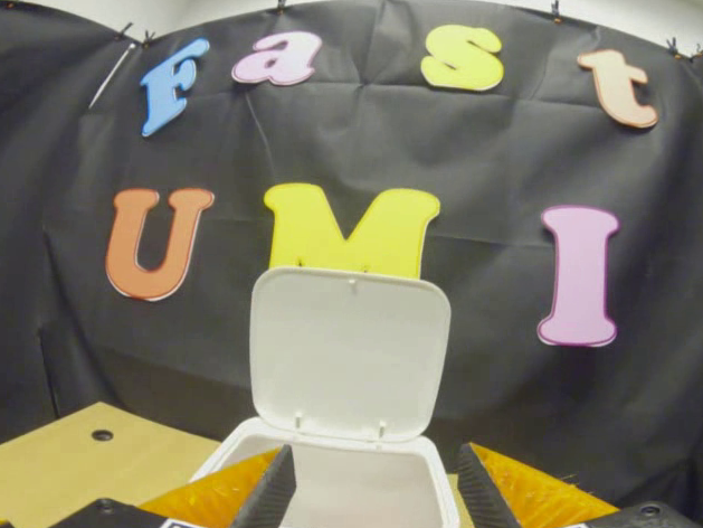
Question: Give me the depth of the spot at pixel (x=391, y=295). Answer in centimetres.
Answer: approximately 33.0 cm

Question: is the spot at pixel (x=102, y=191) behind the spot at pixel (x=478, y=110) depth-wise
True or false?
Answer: true

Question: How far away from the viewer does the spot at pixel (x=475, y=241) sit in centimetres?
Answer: approximately 64.5 cm

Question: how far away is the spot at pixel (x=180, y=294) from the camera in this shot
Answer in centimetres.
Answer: approximately 72.6 cm

